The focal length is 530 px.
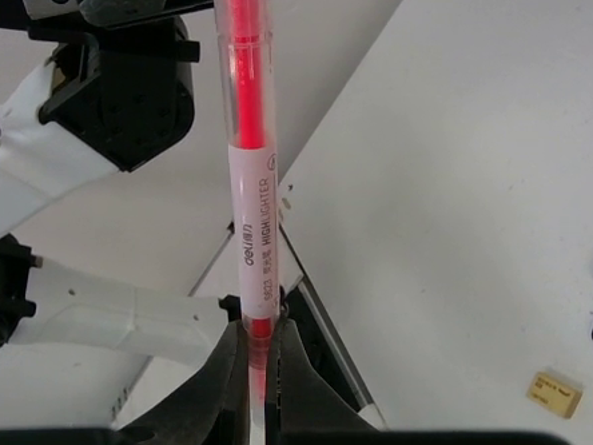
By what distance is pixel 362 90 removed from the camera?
2.328ft

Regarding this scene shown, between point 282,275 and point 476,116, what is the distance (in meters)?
0.328

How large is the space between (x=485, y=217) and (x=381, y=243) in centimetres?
13.2

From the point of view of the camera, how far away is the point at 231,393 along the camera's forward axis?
90 mm

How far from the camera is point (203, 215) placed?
2.776ft

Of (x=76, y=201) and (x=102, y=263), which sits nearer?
(x=76, y=201)

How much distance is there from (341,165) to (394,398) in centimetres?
31.3

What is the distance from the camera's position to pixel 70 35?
0.240 meters

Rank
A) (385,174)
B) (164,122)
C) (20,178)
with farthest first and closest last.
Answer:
(385,174), (20,178), (164,122)

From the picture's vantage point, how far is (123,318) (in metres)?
0.455

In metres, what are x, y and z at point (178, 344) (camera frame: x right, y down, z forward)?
(-0.111, 0.114, 0.486)

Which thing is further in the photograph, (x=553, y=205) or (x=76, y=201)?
(x=76, y=201)

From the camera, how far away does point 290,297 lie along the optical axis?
27.47 inches

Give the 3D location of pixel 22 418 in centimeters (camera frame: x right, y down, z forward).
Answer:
(-55.0, 39.3, 101.0)

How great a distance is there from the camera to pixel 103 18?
0.155 meters

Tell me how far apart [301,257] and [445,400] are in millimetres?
297

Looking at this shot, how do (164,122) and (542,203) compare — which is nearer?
(164,122)

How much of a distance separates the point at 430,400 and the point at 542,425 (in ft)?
0.357

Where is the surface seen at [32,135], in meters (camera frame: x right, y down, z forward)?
(-0.138, -0.045, 0.275)

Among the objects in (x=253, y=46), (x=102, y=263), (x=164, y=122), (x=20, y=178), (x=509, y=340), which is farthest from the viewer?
(x=102, y=263)

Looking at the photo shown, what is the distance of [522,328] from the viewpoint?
43.8 cm

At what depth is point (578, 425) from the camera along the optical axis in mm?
381

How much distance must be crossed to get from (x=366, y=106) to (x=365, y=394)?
14.19 inches
